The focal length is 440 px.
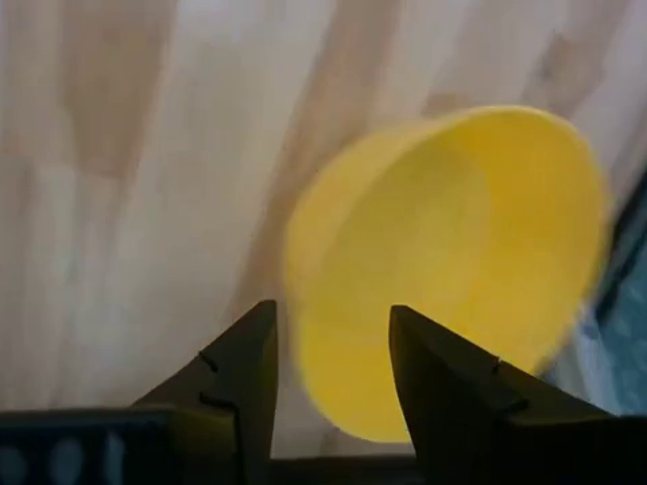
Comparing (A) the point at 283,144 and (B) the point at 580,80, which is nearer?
(A) the point at 283,144

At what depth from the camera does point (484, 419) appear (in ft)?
0.21

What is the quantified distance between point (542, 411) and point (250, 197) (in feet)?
0.36

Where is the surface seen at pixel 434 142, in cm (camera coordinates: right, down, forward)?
(4.0, -3.6, 16.0)

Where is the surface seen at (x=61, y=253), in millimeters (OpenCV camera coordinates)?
(-80, 3, 128)

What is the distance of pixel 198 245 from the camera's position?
0.15 metres

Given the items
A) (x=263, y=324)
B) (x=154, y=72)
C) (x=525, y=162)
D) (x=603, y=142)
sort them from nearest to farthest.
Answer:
(x=263, y=324) < (x=154, y=72) < (x=525, y=162) < (x=603, y=142)

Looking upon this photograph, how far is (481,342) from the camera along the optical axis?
0.18 metres

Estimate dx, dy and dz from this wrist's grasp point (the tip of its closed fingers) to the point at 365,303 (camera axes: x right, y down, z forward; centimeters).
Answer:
(1.3, 0.5, 6.7)

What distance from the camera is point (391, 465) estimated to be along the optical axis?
0.766ft

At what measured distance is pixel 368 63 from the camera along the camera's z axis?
0.15 metres

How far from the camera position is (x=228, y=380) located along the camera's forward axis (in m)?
0.07

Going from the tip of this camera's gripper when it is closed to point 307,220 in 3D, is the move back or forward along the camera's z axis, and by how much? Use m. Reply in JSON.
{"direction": "forward", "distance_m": 0.029}

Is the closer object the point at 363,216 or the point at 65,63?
the point at 65,63

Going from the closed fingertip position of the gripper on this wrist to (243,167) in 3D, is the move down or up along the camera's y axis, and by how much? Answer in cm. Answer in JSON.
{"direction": "up", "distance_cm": 4.4}

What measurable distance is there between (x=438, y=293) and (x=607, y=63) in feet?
0.40

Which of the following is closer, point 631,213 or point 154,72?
point 154,72

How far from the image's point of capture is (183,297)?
0.494 ft

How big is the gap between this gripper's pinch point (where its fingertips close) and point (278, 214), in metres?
0.06

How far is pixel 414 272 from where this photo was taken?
0.594 ft

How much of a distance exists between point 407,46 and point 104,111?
99 millimetres

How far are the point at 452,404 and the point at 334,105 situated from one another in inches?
4.13

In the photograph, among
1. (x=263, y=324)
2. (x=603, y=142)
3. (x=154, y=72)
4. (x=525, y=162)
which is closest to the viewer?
(x=263, y=324)

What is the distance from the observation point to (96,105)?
117 millimetres

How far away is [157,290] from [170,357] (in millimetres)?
29

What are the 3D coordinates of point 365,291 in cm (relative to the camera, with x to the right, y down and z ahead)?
(1.7, 2.0, 17.5)

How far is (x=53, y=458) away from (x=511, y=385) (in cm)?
6.1
